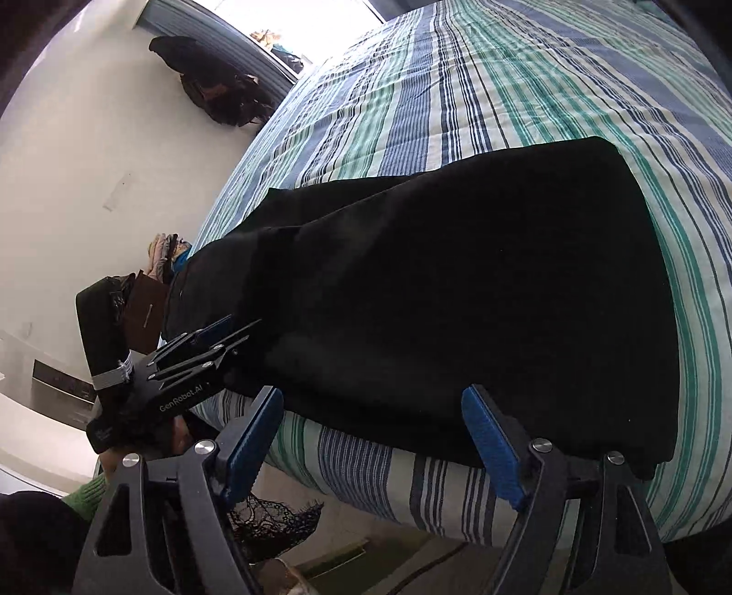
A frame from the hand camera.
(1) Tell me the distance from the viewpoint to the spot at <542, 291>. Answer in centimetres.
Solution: about 11.6 cm
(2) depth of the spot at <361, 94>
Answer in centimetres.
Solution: about 42.0 cm
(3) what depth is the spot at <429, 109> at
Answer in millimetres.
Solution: about 269 mm
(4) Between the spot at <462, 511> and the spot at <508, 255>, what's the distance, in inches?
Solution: about 5.2 in
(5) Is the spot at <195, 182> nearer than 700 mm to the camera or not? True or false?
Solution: false
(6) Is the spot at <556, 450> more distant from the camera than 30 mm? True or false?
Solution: true
